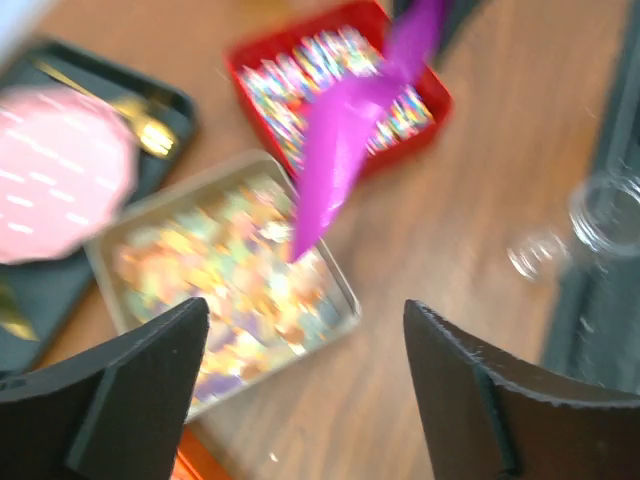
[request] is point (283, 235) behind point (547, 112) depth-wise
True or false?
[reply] False.
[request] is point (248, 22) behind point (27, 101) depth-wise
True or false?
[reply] True.
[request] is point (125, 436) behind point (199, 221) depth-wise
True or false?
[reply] False.
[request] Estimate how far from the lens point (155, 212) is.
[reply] It's roughly 37 cm from the lens.
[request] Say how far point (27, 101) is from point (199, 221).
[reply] Approximately 24 cm.
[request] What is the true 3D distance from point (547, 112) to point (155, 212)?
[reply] About 45 cm.
